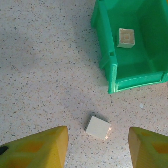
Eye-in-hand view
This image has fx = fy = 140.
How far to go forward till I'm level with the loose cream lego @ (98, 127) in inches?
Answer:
4.5 inches
